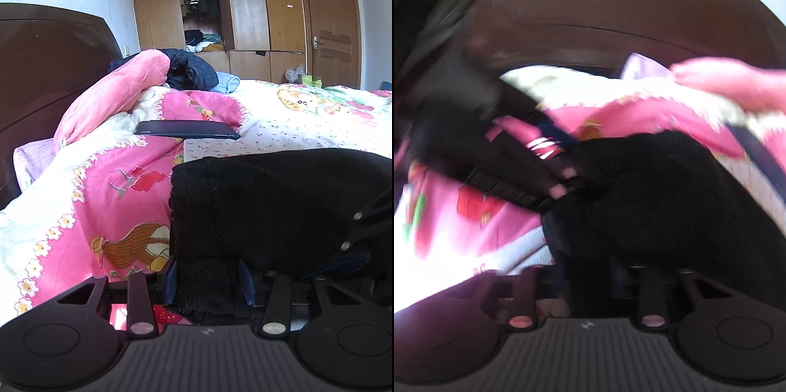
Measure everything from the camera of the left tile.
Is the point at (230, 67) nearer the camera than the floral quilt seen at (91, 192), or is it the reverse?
the floral quilt seen at (91, 192)

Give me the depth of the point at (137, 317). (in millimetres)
63 mm

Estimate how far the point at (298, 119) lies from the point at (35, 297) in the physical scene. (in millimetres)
613 mm

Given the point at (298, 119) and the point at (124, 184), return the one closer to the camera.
the point at (124, 184)

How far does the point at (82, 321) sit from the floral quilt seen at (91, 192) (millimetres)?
235 mm

